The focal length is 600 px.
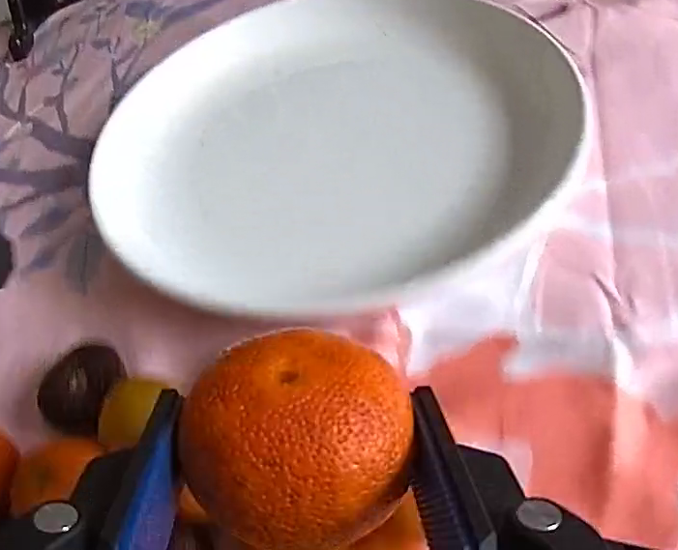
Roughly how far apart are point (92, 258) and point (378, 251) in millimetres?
151

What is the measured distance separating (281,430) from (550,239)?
0.611 feet

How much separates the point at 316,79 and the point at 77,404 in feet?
0.755

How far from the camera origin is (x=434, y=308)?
0.238m

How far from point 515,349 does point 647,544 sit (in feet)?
0.293

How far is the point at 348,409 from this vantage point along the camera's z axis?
9.8 cm

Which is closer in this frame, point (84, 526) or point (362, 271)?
point (84, 526)

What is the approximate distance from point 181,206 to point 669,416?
0.243 metres

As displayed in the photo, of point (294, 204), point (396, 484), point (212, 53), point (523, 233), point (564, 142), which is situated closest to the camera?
point (396, 484)

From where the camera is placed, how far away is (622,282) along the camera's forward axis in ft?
0.737

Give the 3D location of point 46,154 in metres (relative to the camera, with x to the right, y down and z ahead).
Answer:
(-0.203, -0.084, 0.373)

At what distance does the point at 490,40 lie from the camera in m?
0.314

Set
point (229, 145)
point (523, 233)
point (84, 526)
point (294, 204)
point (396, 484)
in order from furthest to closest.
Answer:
point (229, 145), point (294, 204), point (523, 233), point (396, 484), point (84, 526)

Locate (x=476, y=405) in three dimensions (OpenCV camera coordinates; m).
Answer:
(0.050, 0.047, 0.207)

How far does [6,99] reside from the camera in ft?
1.500

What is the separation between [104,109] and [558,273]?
32.4cm

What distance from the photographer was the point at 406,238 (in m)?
0.257

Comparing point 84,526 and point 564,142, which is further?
point 564,142

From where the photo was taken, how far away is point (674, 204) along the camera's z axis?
24.1 cm

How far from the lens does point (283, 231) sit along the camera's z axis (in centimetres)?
27.3

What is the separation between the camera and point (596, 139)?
0.275 metres

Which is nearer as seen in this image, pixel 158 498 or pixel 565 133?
pixel 158 498

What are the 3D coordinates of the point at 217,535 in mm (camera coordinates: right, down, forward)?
(-41, 92, 192)
